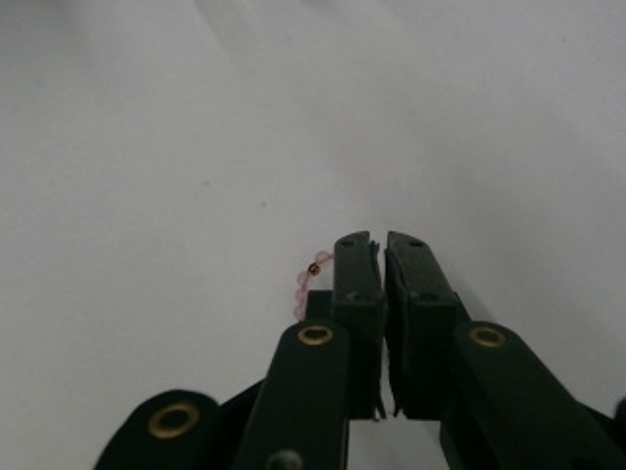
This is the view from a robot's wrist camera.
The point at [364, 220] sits fourteen centimetres from the camera.
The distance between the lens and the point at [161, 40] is eighteen centimetres.
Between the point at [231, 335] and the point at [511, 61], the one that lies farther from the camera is the point at [511, 61].
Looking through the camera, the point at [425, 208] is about thirteen centimetres away.
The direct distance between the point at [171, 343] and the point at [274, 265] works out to four centimetres.
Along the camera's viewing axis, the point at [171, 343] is thirteen centimetres out.
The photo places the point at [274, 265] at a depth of thirteen centimetres.
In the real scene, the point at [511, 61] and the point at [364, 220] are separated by eight centimetres, point to point.
